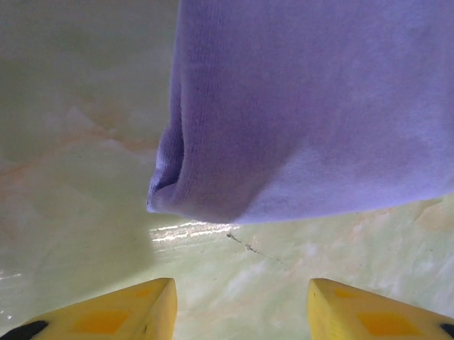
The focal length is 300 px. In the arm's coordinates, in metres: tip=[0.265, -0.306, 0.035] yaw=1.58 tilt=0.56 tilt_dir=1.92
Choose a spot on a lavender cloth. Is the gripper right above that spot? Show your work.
Lavender cloth: at (316, 107)
Spot straight below the gripper: (213, 244)
Gap right in the picture ≈ 0.039 m
Gap up in the picture ≈ 0.049 m
Picture right, in the arm's axes = (cos(yaw), sin(yaw)) = (cos(1.58), sin(1.58)) = (-0.009, 1.000)
Picture up, in the arm's axes = (-sin(yaw), cos(yaw)) = (-1.000, -0.009)
Move = gap right × picture right + gap up × picture up = 0.039 × (-0.009, 1.000) + 0.049 × (-1.000, -0.009) = (-0.049, 0.039) m
Target = tip + move = (0.265, -0.306) + (-0.049, 0.039) = (0.216, -0.267) m
Length of the move = √((-0.049)² + 0.039²) = 0.063 m
Lined up (within 0.02 m)? 0.063 ≥ 0.02, so no
